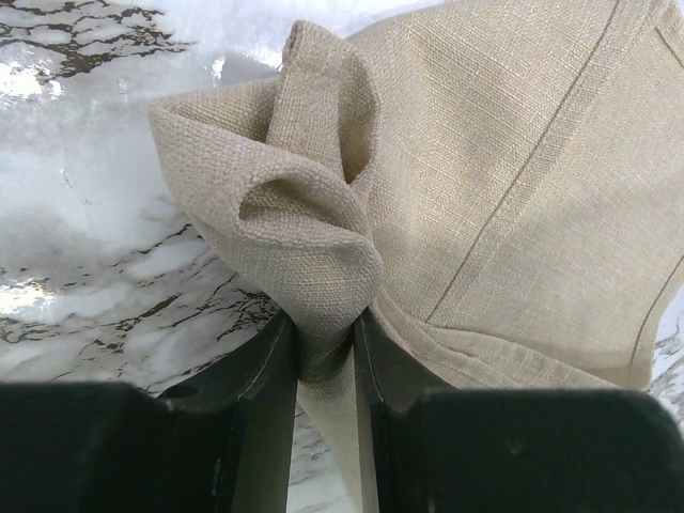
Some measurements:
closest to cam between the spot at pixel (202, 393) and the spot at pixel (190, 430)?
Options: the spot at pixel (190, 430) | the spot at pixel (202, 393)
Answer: the spot at pixel (190, 430)
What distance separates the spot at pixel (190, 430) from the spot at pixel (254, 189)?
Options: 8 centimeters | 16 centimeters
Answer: 8 centimeters
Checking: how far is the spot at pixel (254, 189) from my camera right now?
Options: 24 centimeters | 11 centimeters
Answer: 11 centimeters
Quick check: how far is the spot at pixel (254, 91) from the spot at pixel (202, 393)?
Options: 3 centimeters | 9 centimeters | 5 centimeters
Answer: 9 centimeters
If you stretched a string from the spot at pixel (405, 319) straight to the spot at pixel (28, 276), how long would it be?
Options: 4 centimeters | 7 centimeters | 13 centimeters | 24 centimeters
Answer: 13 centimeters
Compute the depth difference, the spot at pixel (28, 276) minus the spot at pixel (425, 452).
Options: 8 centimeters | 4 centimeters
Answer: 8 centimeters
